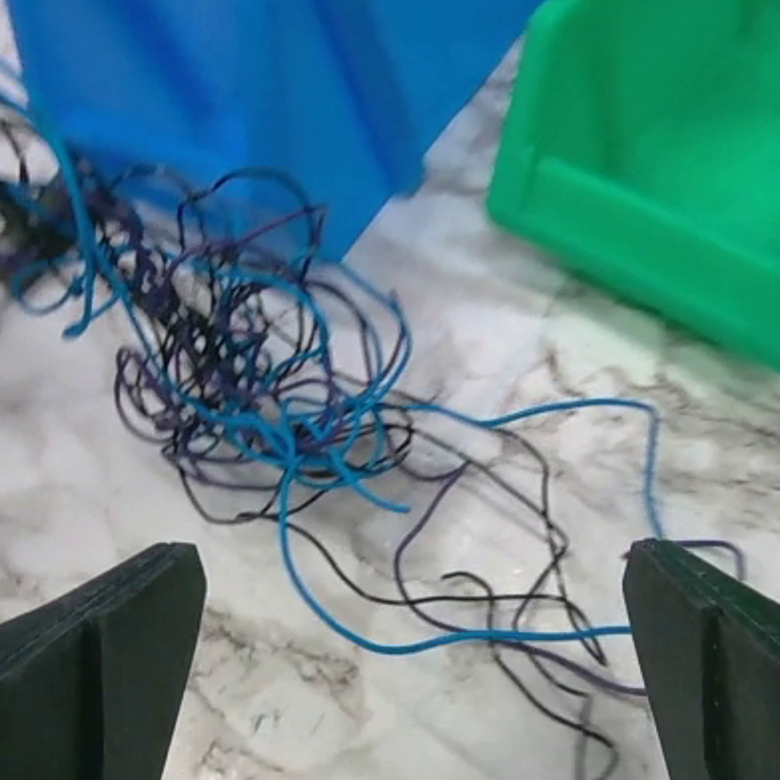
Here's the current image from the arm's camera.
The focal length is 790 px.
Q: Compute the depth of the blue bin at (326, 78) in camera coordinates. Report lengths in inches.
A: about 10.7 inches
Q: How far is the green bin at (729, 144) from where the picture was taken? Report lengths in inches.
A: about 11.7 inches
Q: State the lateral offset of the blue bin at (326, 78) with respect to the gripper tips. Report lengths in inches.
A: 1.3 inches left
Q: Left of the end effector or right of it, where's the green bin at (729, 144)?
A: right
